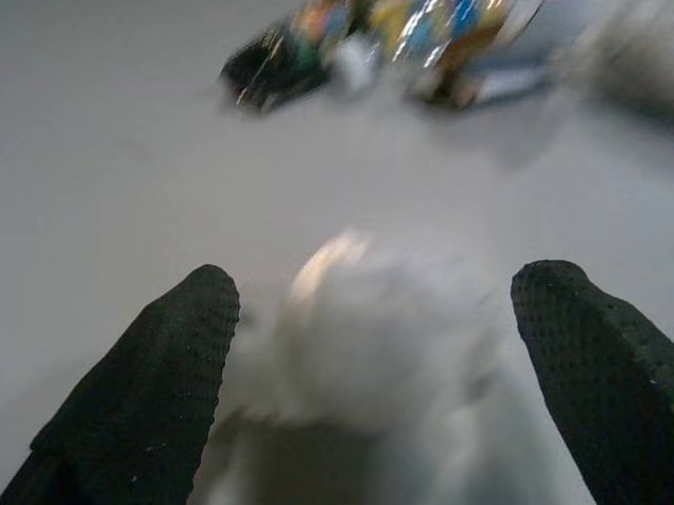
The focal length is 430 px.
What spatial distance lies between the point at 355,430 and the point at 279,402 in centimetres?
2.3

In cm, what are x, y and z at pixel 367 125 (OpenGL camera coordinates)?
(1.5, 7.5, -25.0)

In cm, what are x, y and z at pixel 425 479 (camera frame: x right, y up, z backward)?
(2.3, -6.0, -11.4)

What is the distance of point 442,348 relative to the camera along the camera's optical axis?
0.130 meters

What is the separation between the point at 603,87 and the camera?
255mm

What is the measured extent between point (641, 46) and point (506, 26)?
0.072m

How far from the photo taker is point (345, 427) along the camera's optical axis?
0.120m

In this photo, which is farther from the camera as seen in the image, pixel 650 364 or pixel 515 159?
pixel 515 159

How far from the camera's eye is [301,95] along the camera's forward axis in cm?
26.9

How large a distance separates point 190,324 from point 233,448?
0.059m

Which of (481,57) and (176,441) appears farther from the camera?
(481,57)

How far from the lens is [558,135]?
23.8 cm

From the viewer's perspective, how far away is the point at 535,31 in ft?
0.702

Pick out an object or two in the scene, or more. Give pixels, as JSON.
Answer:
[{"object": "white crumpled wad", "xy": [379, 327]}]

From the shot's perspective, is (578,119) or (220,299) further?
(578,119)

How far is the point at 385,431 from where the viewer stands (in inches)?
4.73

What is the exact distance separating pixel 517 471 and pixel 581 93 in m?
0.242

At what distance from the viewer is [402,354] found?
129 mm
